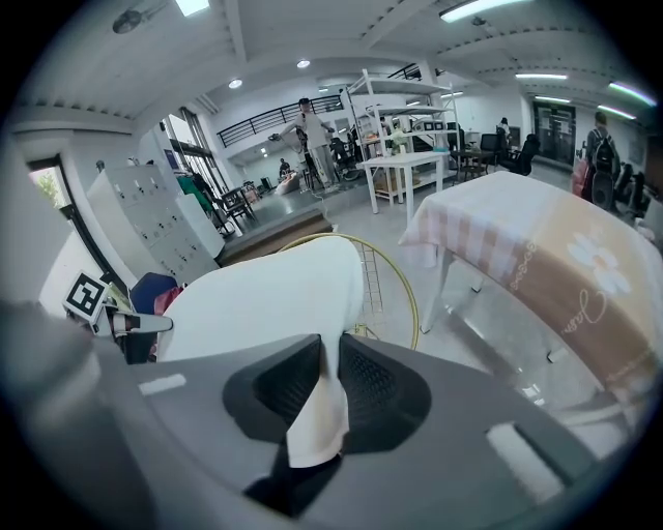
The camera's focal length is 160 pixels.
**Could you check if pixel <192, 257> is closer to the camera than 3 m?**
Yes

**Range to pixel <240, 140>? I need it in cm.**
453.8

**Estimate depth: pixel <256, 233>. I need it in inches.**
95.9

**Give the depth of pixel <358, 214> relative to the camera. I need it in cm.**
236.5

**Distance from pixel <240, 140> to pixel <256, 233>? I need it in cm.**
504.2

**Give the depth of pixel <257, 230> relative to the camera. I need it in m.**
2.445

